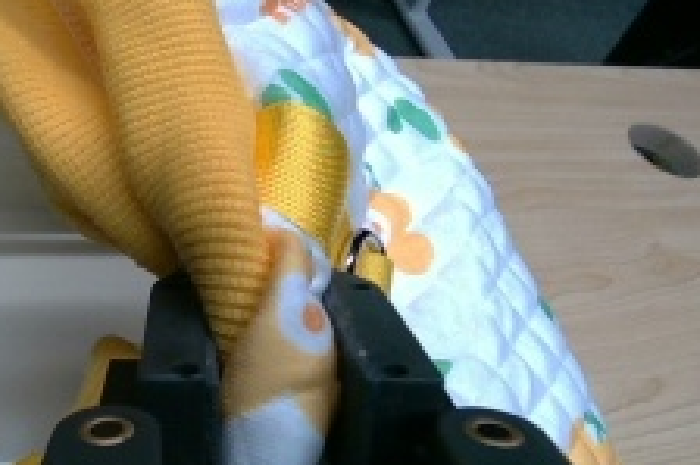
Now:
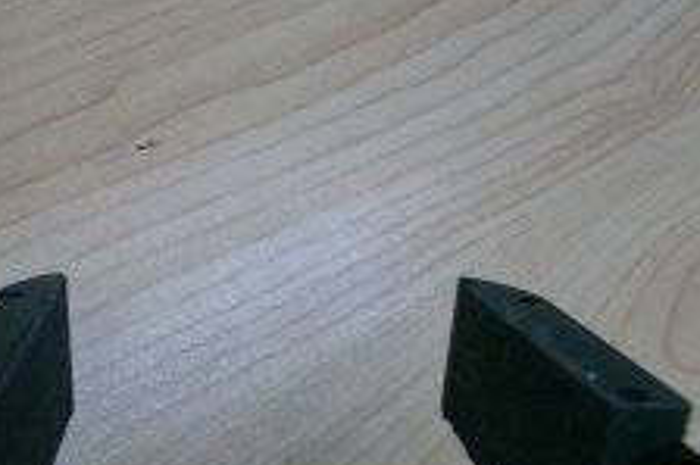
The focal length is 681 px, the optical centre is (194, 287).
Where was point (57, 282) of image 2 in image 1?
on the gripper
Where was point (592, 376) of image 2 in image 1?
on the gripper
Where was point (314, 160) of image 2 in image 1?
out of view
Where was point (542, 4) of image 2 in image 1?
out of view
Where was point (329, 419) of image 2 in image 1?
out of view
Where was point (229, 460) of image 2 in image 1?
out of view
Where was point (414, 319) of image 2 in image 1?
out of view
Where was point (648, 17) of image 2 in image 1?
out of view
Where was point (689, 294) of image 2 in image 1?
out of view
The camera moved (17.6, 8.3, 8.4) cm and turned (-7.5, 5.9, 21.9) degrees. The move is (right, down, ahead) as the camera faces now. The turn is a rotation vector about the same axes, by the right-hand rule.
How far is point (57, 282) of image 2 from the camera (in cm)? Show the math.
Same point in image 1: it moves with the camera, so can't triangulate
Depth ≈ 9.7 cm
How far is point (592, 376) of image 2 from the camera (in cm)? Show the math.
Same point in image 1: it moves with the camera, so can't triangulate
Depth ≈ 7.2 cm
